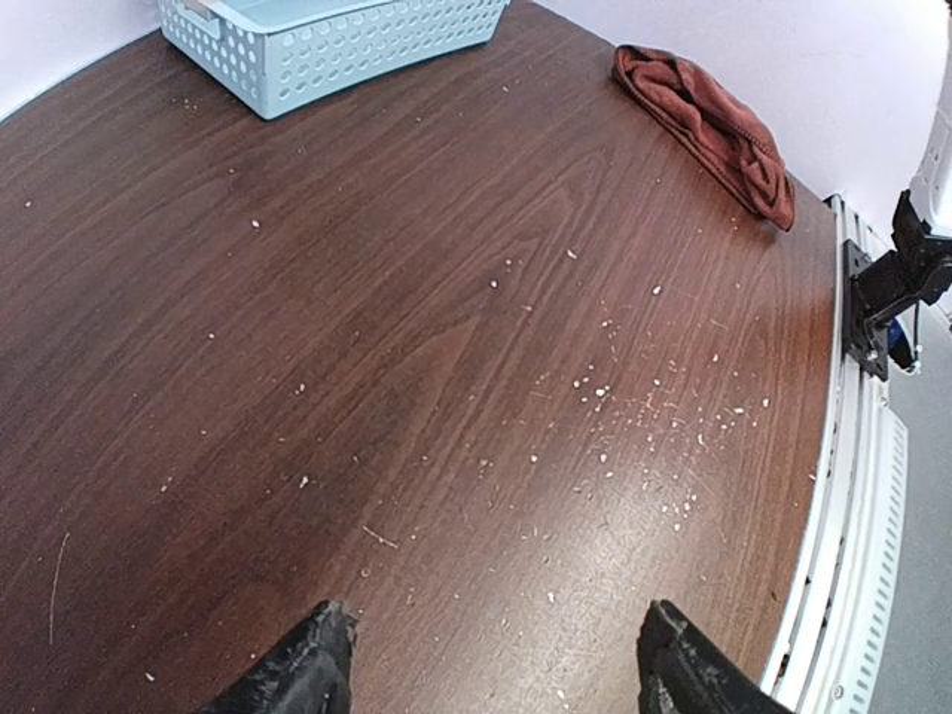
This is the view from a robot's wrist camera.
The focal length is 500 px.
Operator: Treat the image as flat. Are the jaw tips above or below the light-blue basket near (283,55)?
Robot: below
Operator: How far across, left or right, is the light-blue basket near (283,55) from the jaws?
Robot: left 5.5in
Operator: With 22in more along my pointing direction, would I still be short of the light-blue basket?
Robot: no
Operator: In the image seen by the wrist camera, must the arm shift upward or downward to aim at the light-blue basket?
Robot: up
